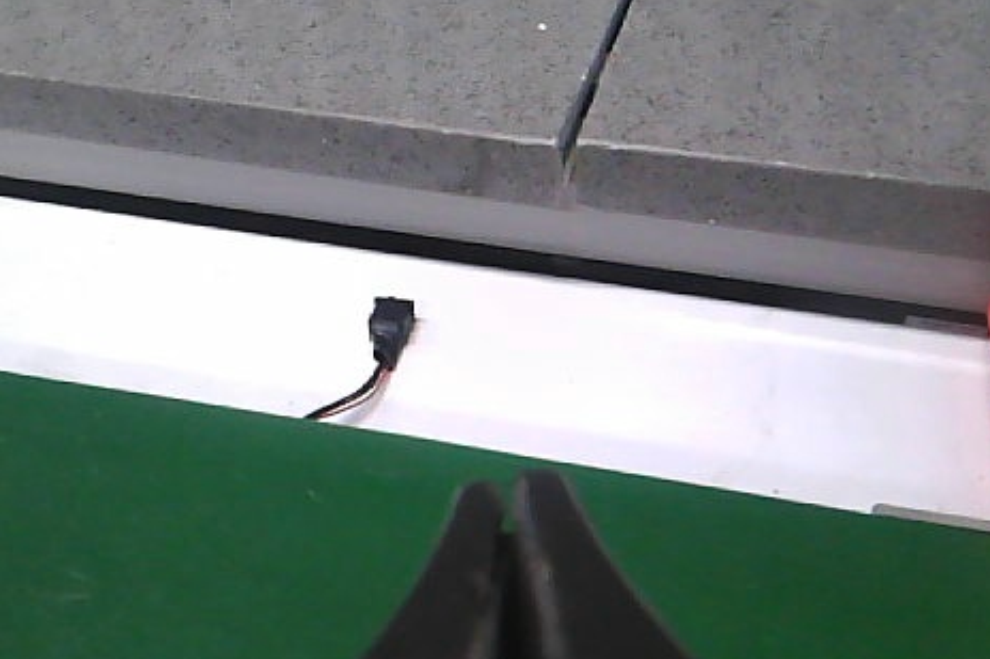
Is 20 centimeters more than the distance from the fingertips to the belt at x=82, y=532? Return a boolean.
false

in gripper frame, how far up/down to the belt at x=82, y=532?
down: 14.6 centimeters

